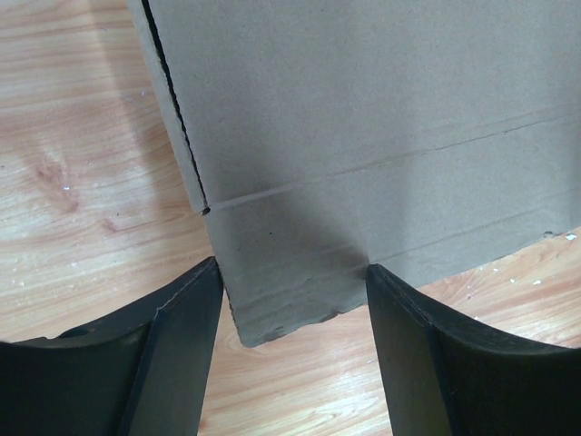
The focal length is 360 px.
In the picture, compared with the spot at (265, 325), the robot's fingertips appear higher.
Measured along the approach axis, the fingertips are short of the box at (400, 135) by 3.6 centimeters.
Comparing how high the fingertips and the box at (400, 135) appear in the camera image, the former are lower.
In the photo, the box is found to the right of the gripper.
